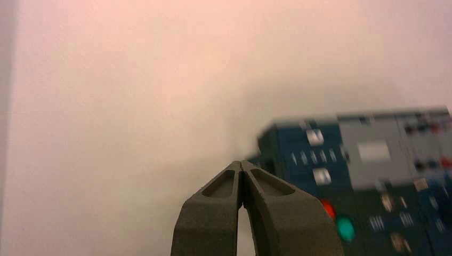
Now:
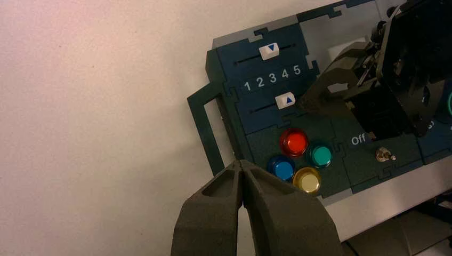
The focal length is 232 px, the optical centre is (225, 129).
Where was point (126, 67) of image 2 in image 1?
[197, 123]
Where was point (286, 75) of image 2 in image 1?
[325, 159]
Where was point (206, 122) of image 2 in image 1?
hidden
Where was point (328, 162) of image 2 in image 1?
[350, 237]
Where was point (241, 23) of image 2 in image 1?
[290, 111]
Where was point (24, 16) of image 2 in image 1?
[137, 73]
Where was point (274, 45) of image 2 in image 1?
[319, 134]
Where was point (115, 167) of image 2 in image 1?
[165, 200]
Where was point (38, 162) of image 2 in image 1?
[107, 180]
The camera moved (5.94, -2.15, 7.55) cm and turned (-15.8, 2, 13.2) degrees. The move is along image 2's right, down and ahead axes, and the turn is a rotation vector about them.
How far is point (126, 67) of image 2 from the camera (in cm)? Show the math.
Same point in image 1: (197, 123)
Lens distortion: small
Without the rotation = (197, 123) rotated by (15.8, -2, -13.2) degrees = (179, 65)
Parallax in x = 179 - 126 = 53 px
Pixels from centre = 179 - 225 = -46 px
Depth = (focal length * move right - pixels from centre * move ahead) / parallax = (232 * 5.94 - (-46) * 7.55) / 53 = (1378.08 - (-347.3)) / 53 = 1725.38 / 53 = 32.6 cm
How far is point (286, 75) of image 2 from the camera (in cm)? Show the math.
Same point in image 1: (325, 159)
Lens distortion: small
Without the rotation = (325, 159) rotated by (15.8, -2, -13.2) degrees = (314, 72)
Parallax in x = 314 - 286 = 28 px
Pixels from centre = 314 - 225 = 89 px
Depth = (focal length * move right - pixels from centre * move ahead) / parallax = (232 * 5.94 - 89 * 7.55) / 28 = (1378.08 - 671.95) / 28 = 706.13 / 28 = 25.2 cm
